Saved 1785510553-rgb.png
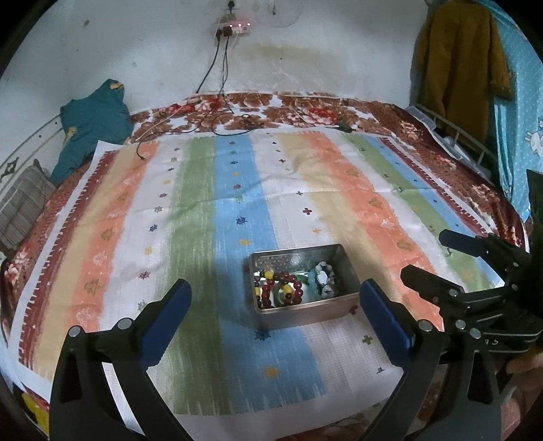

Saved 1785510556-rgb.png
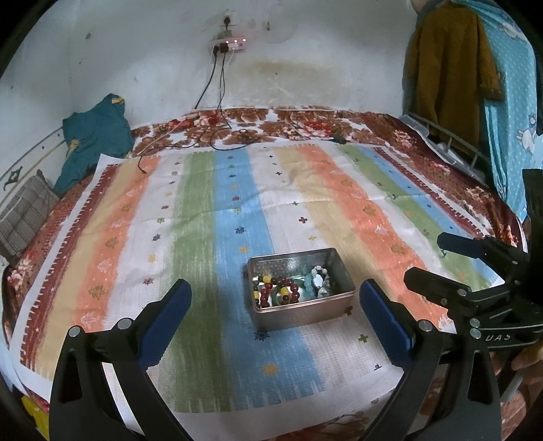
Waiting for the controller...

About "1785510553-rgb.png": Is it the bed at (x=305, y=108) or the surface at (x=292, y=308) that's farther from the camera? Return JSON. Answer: {"answer": "bed at (x=305, y=108)"}
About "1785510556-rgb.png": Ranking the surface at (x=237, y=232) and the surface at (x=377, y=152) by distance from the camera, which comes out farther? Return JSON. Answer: {"answer": "surface at (x=377, y=152)"}
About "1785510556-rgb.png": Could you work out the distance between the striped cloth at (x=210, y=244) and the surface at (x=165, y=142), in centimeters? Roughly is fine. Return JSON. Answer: {"answer_cm": 66}
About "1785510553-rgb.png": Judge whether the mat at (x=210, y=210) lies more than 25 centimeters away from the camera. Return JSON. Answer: {"answer": true}
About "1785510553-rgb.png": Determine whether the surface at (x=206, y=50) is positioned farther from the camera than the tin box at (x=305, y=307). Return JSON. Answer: {"answer": true}
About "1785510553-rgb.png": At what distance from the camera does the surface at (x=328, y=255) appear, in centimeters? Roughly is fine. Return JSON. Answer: {"answer_cm": 32}
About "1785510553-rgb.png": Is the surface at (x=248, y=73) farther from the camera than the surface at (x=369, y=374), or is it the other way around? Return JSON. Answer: {"answer": "surface at (x=248, y=73)"}
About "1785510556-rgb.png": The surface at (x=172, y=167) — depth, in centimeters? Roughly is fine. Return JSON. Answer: {"answer_cm": 64}
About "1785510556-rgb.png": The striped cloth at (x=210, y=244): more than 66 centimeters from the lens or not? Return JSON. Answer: {"answer": false}
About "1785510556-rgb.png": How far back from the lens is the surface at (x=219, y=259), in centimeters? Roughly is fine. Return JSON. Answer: {"answer_cm": 38}
